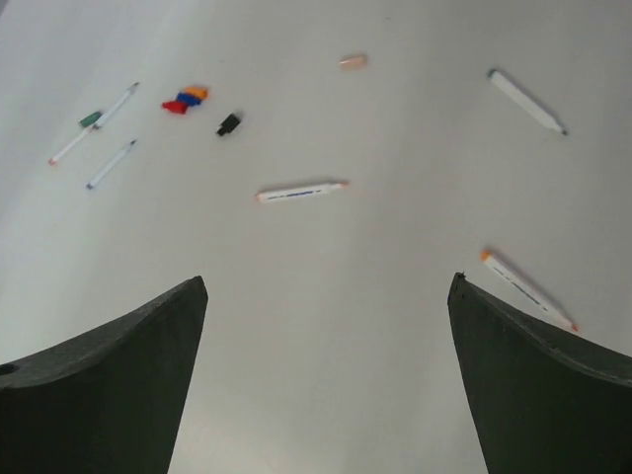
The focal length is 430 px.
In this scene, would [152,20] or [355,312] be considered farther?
[152,20]

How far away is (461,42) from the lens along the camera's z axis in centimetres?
50.3

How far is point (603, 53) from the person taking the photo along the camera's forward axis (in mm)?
457

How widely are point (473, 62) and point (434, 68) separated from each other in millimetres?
45

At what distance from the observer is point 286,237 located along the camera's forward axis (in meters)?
0.500

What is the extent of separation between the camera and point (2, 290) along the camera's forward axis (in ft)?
1.926

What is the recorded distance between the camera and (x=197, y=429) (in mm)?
472

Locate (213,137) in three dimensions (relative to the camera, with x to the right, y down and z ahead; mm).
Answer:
(-133, -129, 560)

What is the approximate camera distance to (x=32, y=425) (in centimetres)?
6.3

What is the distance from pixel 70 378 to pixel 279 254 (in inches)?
16.74

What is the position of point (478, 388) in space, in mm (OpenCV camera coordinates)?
(46, 43, 119)

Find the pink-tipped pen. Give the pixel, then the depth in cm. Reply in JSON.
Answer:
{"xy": [301, 192], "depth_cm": 50.6}

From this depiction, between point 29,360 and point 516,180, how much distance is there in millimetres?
463

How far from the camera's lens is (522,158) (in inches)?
17.79

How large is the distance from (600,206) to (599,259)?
0.055m

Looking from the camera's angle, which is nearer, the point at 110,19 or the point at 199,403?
the point at 199,403

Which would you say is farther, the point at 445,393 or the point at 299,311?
the point at 299,311

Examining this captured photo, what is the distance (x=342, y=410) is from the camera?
0.438 m
